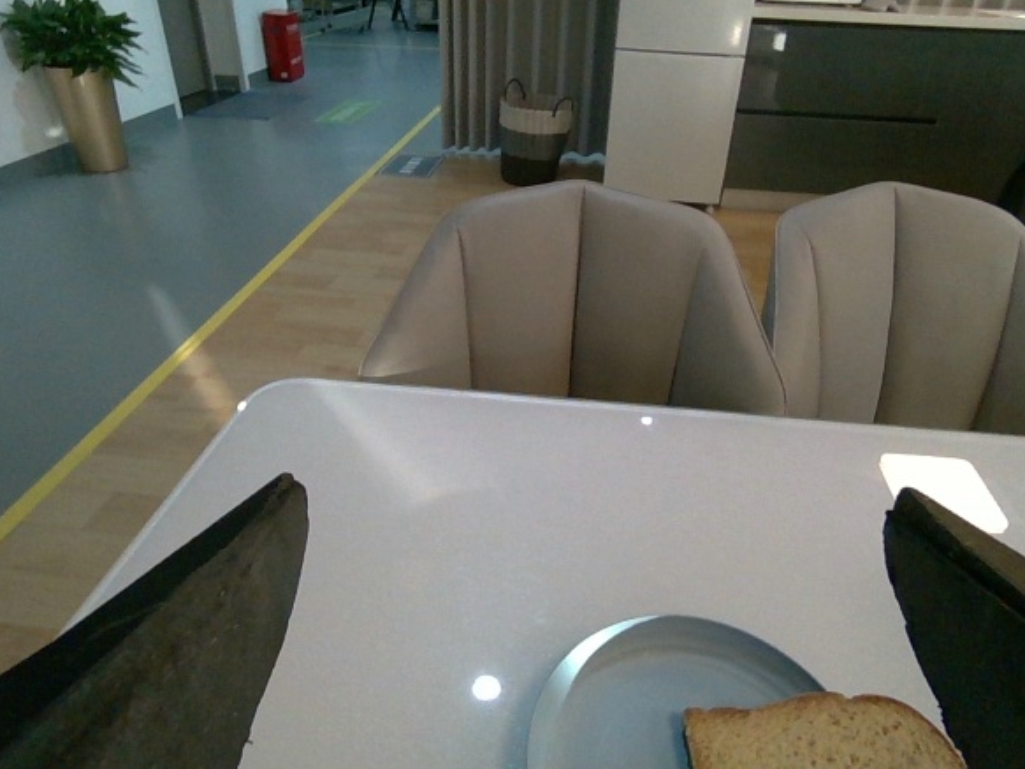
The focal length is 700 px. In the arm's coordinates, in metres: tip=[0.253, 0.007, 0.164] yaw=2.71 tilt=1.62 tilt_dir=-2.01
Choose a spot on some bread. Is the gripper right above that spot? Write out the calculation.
Bread: at (813, 729)
Spot straight below the gripper: below the picture
Gap right in the picture ≈ 0.164 m
Gap up in the picture ≈ 0.173 m
Picture right, in the arm's axes = (cos(yaw), sin(yaw)) = (cos(2.71), sin(2.71)) = (-0.908, 0.418)
Picture up, in the arm's axes = (-sin(yaw), cos(yaw)) = (-0.418, -0.908)
Move = gap right * picture right + gap up * picture up = 0.164 * (-0.908, 0.418) + 0.173 * (-0.418, -0.908) = (-0.221, -0.089) m
Target = tip + move = (0.253, 0.007) + (-0.221, -0.089) = (0.032, -0.082) m
Length of the move = sqrt((-0.221)^2 + (-0.089)^2) = 0.238 m
Lined up (within 0.02 m)? 0.238 >= 0.02, so no
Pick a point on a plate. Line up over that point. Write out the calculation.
Plate: at (609, 708)
Spot straight below the gripper: below the picture
Gap right in the picture ≈ 0.053 m
Gap up in the picture ≈ 0.209 m
Picture right, in the arm's axes = (cos(yaw), sin(yaw)) = (cos(2.71), sin(2.71)) = (-0.908, 0.418)
Picture up, in the arm's axes = (-sin(yaw), cos(yaw)) = (-0.418, -0.908)
Move = gap right * picture right + gap up * picture up = 0.053 * (-0.908, 0.418) + 0.209 * (-0.418, -0.908) = (-0.135, -0.168) m
Target = tip + move = (0.253, 0.007) + (-0.135, -0.168) = (0.118, -0.161) m
Length of the move = sqrt((-0.135)^2 + (-0.168)^2) = 0.216 m
Lined up already (within 0.02 m)? 0.216 >= 0.02, so no
